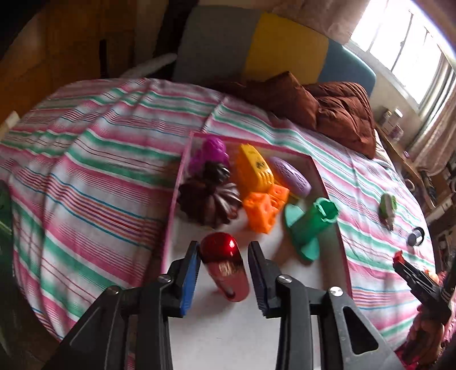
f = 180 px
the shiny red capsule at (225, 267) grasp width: 23 mm
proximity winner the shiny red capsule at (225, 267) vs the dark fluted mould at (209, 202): the shiny red capsule
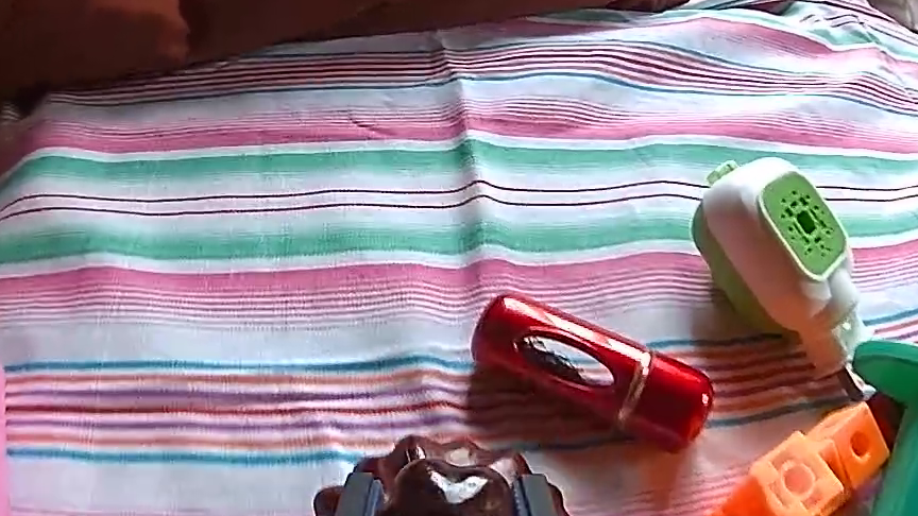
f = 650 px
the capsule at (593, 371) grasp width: 24 mm
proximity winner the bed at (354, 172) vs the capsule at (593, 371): the capsule
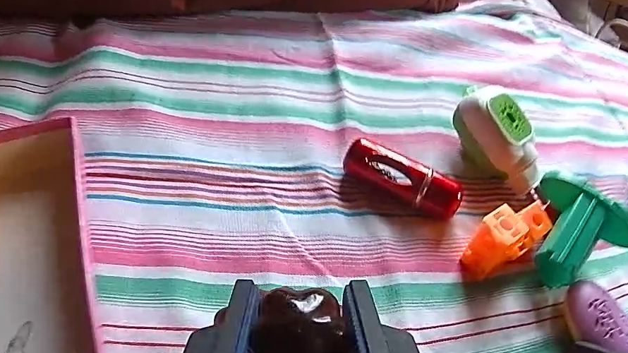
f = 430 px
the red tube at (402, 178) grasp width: 25 mm
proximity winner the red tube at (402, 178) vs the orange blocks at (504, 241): the orange blocks
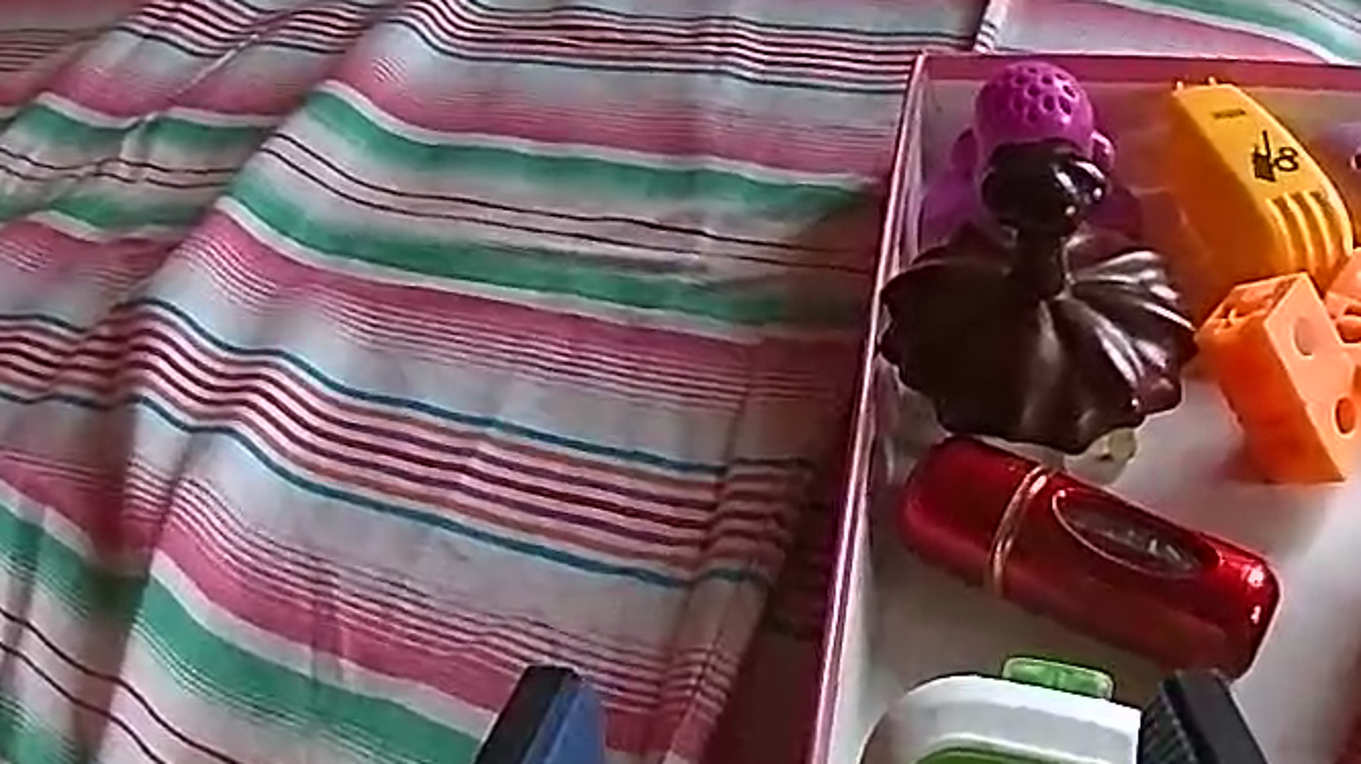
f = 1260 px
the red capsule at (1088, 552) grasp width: 25 mm
